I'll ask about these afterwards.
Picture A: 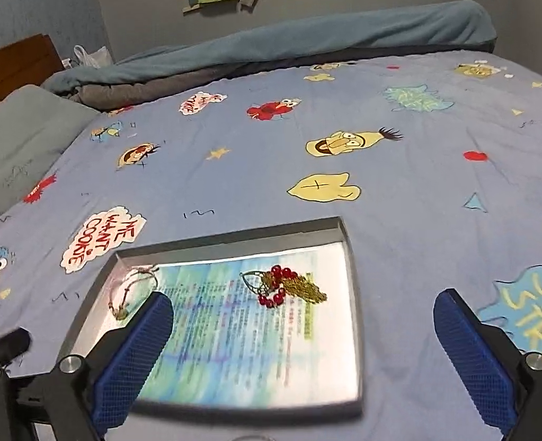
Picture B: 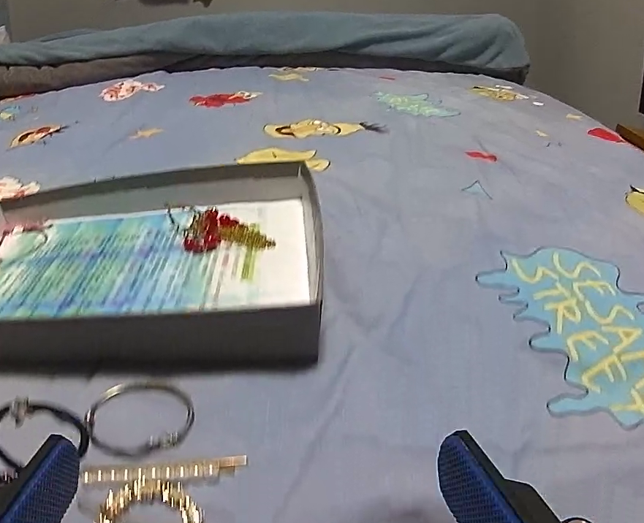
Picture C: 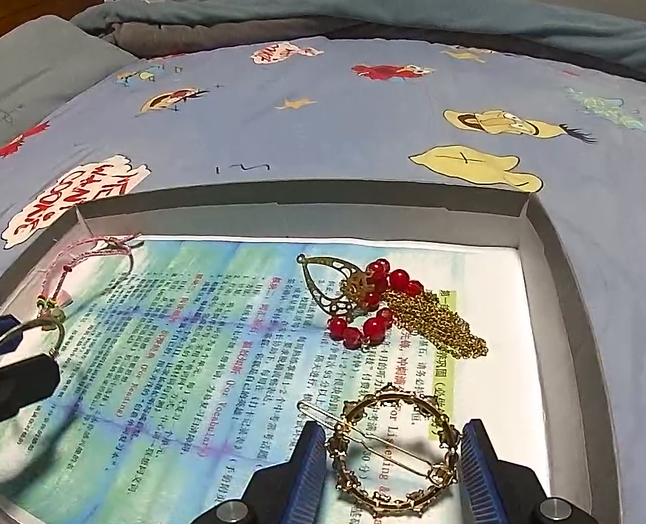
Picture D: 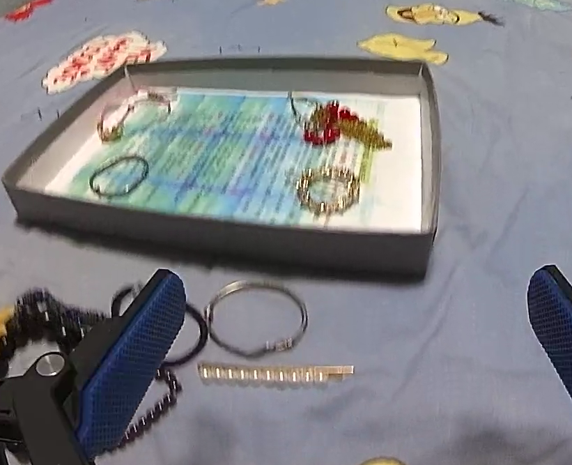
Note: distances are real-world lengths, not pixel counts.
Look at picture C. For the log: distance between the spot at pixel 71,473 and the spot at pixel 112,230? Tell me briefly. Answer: That's roughly 172 millimetres.
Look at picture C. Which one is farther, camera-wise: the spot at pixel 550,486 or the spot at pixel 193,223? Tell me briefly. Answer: The spot at pixel 193,223 is farther.
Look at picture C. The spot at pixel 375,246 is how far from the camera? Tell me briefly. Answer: Maybe 215 millimetres.
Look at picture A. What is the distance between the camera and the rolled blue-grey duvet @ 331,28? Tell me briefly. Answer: The camera is 977 millimetres from the rolled blue-grey duvet @ 331,28.
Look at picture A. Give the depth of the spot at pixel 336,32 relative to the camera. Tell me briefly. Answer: The spot at pixel 336,32 sits about 970 millimetres away.
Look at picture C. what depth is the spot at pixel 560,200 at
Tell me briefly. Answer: 247 millimetres.
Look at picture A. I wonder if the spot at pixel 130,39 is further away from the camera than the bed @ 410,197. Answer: yes
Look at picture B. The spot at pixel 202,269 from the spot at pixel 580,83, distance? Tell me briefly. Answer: They're about 2192 millimetres apart.
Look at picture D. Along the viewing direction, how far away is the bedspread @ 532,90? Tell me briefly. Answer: I'd estimate 334 millimetres.
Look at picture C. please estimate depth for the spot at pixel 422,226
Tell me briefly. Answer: It's roughly 208 millimetres from the lens.
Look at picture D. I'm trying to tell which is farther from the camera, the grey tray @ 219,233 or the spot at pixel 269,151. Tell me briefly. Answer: The farther one is the spot at pixel 269,151.
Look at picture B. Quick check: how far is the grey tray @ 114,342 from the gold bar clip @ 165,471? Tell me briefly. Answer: They're about 75 millimetres apart.
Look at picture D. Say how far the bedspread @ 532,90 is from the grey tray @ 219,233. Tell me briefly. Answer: Around 313 millimetres.
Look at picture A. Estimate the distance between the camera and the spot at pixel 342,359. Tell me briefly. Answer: Its depth is about 239 millimetres.
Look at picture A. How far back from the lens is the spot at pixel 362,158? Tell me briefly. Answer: About 474 millimetres.
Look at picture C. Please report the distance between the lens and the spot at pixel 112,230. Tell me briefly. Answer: Somewhere near 262 millimetres.
